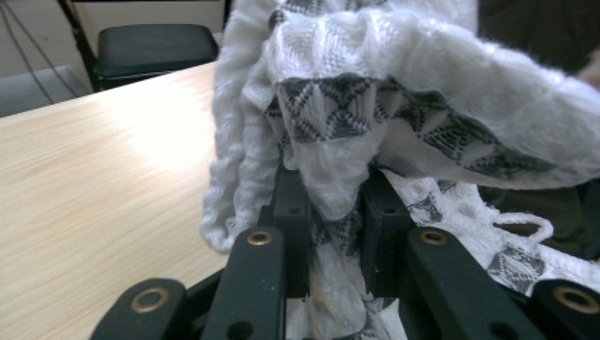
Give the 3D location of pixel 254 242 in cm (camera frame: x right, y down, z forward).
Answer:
(-1.0, 1.6, 6.8)

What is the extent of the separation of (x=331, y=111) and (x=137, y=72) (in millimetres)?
1028

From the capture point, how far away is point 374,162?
0.096 m

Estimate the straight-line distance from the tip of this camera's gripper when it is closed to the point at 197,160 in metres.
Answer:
0.228

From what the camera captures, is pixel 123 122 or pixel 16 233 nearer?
pixel 16 233

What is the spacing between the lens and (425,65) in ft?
0.216

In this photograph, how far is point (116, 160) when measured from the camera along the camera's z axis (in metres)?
0.300

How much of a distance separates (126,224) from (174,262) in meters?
0.058

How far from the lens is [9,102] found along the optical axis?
3.773 ft

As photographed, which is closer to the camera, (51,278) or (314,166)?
(314,166)

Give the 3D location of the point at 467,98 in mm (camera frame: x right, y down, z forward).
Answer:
(36, -16, 66)

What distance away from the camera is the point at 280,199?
3.19 inches

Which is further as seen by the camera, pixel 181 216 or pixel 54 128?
pixel 54 128

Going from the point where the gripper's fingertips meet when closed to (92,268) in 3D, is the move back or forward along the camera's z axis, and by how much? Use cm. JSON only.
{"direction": "forward", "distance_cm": 10.6}

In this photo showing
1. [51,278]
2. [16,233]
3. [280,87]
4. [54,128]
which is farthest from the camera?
[54,128]

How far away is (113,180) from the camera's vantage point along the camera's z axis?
0.282m

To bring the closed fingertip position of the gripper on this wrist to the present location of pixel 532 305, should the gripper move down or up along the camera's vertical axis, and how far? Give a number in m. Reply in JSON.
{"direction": "down", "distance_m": 0.017}

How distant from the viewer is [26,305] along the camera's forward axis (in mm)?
198

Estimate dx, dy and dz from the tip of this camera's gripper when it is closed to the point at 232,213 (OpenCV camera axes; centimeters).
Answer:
(-3.7, 1.0, 1.1)

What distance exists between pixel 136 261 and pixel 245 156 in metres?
0.175

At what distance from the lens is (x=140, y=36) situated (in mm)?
1070

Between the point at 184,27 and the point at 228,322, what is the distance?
1.324m

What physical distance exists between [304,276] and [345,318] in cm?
1.9

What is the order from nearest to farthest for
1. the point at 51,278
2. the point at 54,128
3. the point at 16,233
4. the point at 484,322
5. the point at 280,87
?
the point at 484,322
the point at 280,87
the point at 51,278
the point at 16,233
the point at 54,128

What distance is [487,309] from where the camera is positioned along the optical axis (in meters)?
0.049

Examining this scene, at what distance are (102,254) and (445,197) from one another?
0.237 m

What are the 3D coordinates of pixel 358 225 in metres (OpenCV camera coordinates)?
(0.016, 0.016, 0.087)
